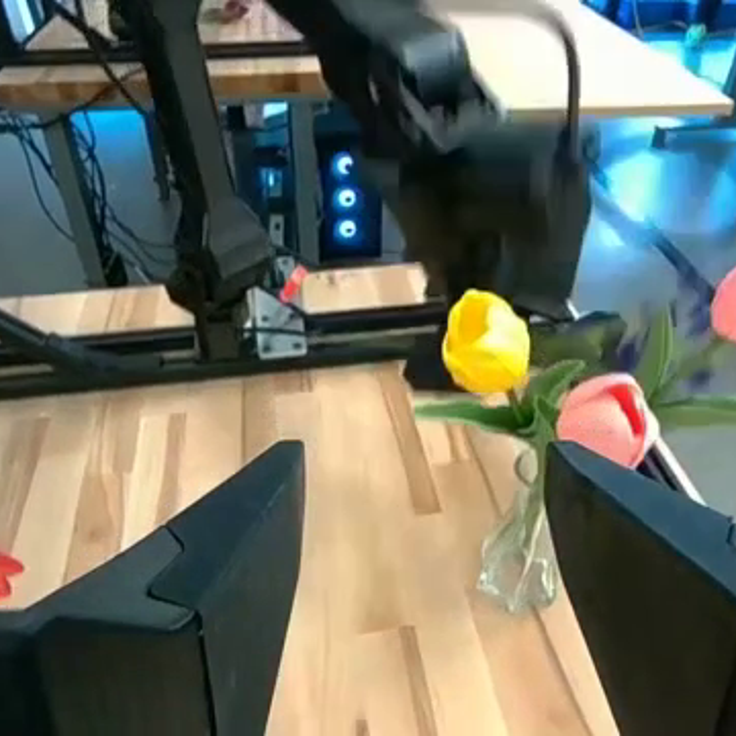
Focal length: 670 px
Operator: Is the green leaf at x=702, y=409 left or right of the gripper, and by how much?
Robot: right: 0.150 m
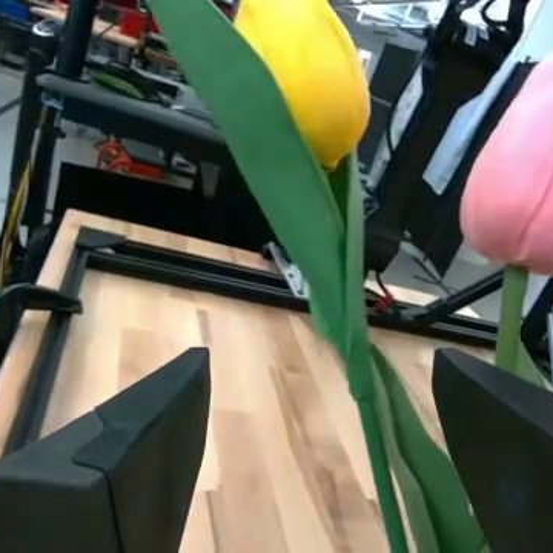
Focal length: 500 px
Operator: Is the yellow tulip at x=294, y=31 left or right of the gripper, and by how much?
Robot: left: 0.007 m
